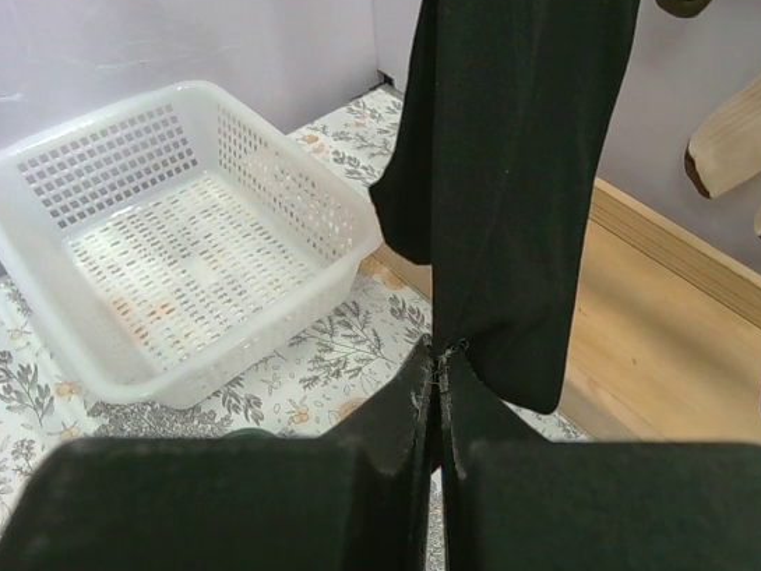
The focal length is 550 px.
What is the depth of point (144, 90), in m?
0.614
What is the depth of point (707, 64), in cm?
51.2
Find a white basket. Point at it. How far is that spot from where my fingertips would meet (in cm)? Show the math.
Where the fingertips would meet: at (436, 346), depth: about 14.9 cm
White basket: at (172, 240), depth: about 59.9 cm
Forward = object depth - fingertip depth = 59.9 - 14.9 = 45.0 cm
Right of the fingertips: about -29.4 cm
Down from the fingertips: about -5.7 cm
Total distance = sqrt(forward^2 + right^2 + down^2) = sqrt(45.0^2 + (-29.4)^2 + (-5.7)^2) = 54.1 cm
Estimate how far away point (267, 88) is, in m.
0.730
